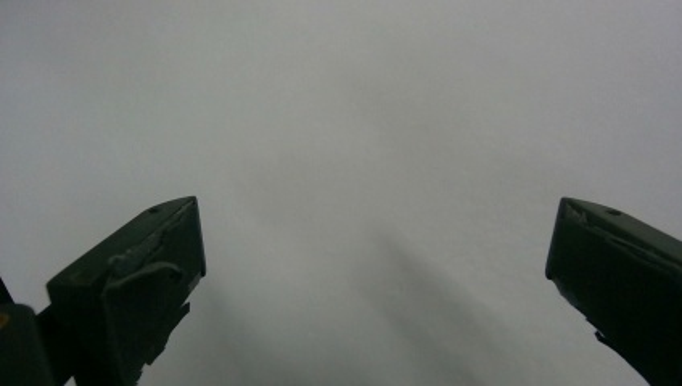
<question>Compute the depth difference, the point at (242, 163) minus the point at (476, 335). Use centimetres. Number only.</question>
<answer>3.4</answer>
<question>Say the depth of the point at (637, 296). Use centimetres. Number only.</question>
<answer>6.5</answer>
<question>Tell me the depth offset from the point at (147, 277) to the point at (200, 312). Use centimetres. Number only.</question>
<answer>8.6</answer>
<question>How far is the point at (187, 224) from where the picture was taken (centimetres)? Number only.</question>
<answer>8.0</answer>
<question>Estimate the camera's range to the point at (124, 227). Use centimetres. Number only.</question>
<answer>7.3</answer>
